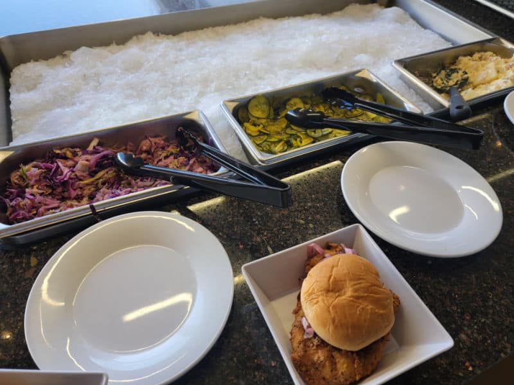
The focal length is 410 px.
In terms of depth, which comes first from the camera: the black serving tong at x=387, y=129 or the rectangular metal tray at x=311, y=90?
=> the black serving tong
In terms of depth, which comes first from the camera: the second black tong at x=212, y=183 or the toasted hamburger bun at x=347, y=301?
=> the toasted hamburger bun
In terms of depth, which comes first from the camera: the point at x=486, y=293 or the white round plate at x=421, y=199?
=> the point at x=486, y=293
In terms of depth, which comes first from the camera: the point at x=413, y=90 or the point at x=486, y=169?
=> the point at x=486, y=169
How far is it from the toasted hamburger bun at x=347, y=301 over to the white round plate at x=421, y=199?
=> 241 millimeters
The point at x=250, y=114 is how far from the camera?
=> 690 millimeters
